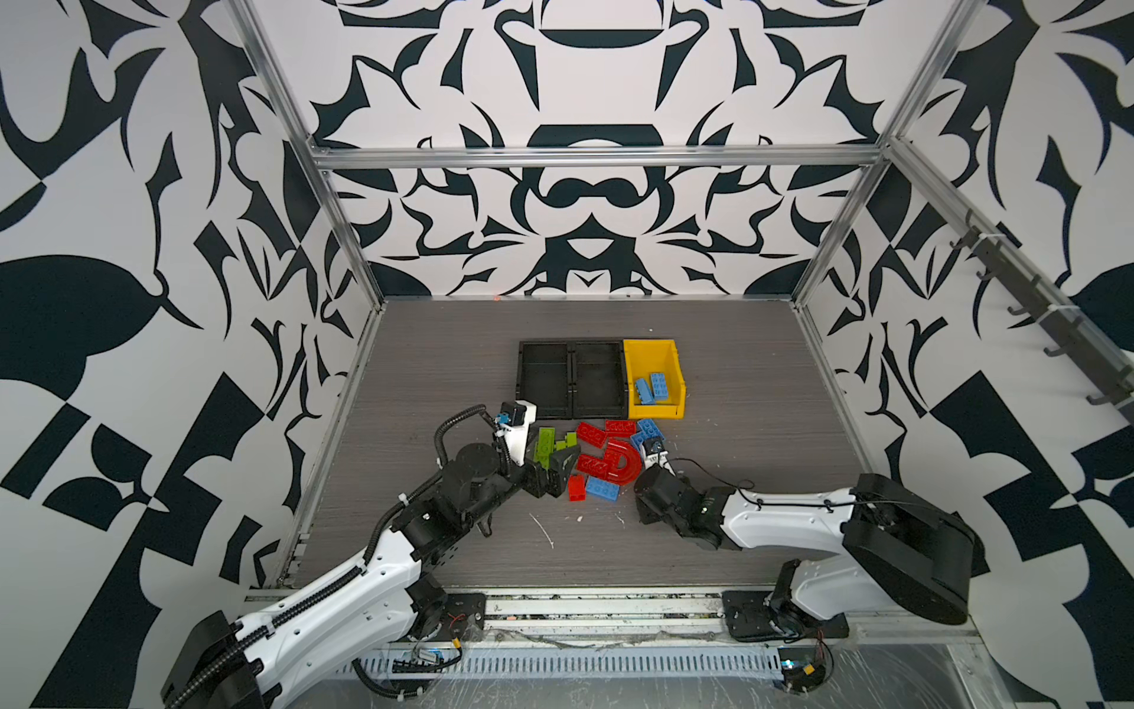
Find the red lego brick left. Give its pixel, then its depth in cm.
(586, 432), 95.7 cm
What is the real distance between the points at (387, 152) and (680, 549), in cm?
100.1
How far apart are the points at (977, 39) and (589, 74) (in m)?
0.648
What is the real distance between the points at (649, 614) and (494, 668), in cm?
26.8
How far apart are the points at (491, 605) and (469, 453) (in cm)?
35.4
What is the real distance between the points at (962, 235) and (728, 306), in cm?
57.5
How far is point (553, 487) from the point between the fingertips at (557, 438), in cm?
10.2
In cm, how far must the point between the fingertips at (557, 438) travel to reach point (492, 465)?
19.9
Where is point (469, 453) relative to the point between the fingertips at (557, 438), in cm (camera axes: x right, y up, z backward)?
-11.0, 1.5, 17.3
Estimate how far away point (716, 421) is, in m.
1.010
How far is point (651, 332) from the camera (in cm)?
117.5
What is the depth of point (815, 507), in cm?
51.6
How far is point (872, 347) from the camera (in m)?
1.009
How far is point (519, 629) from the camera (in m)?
0.747
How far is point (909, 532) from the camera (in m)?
0.481
